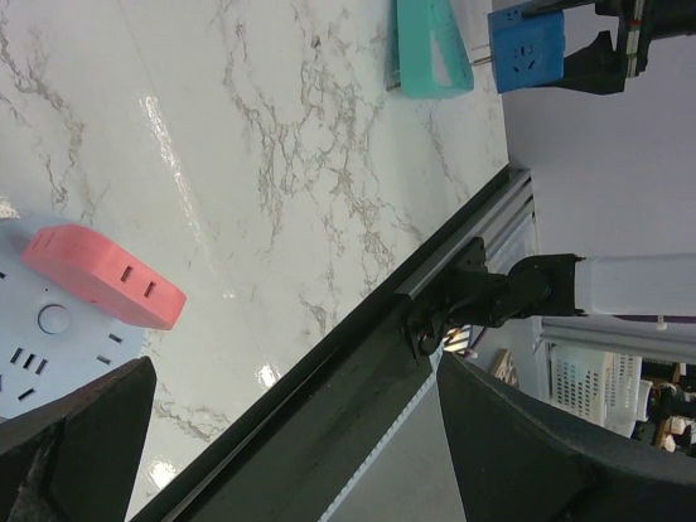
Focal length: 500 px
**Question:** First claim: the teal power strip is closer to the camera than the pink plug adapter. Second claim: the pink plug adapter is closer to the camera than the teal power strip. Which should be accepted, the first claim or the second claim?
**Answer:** the second claim

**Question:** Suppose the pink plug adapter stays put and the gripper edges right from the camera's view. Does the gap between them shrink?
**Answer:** no

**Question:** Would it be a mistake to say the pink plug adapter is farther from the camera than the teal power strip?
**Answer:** yes

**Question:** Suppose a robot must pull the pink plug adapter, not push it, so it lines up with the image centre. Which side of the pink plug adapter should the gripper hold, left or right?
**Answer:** right

